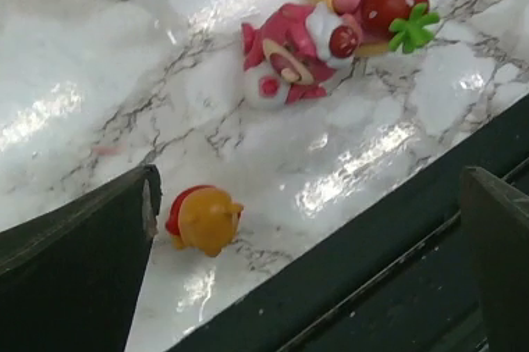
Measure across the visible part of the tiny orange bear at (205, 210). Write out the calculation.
Real size ≈ 2.5 cm
Endpoints: (195, 248), (212, 185)
Size in pixels = √((212 − 195)² + (248 − 185)²) = 65 px
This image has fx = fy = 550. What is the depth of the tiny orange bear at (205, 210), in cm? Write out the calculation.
Distance = focal length × real size / size in pixels = 550 × 2.5 / 65 = 21.2 cm
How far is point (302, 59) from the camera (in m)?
0.224
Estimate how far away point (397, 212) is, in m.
0.287
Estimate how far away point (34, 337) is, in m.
0.088
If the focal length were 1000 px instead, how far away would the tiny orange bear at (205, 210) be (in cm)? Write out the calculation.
Distance = focal length × real size / size in pixels = 1000 × 2.5 / 65 = 38.5 cm
